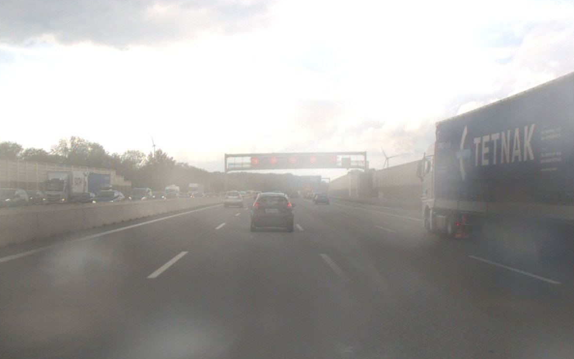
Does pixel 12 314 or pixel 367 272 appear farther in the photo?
pixel 367 272

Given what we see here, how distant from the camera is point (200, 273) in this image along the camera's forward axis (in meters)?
14.5

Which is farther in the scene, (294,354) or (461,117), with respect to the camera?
(461,117)

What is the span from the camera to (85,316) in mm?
9586

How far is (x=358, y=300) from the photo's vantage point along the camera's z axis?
435 inches

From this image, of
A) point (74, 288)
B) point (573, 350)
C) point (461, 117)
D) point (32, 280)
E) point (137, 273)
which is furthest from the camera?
point (461, 117)

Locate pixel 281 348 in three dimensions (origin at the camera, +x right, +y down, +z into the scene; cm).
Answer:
(-6, 156, 752)

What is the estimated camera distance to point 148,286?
1236cm

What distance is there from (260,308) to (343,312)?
3.56 ft

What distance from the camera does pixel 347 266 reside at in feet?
52.8

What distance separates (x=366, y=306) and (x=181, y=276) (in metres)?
4.54

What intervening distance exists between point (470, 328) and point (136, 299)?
4.63 metres

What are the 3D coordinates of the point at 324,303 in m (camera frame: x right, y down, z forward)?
(0.52, 1.62, 10.71)

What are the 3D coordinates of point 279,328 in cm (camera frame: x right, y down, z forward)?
(-8, 158, 871)

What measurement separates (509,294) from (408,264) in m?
4.78

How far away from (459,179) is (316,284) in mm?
14383

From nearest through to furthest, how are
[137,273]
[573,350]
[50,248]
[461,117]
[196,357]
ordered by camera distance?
[196,357] → [573,350] → [137,273] → [50,248] → [461,117]

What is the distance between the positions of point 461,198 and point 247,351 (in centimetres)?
1951

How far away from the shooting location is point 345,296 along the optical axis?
11.4m

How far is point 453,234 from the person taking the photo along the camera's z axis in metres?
25.9

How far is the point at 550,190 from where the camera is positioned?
59.5ft

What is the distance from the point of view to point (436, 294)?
11.9 m

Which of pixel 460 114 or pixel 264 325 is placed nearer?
pixel 264 325
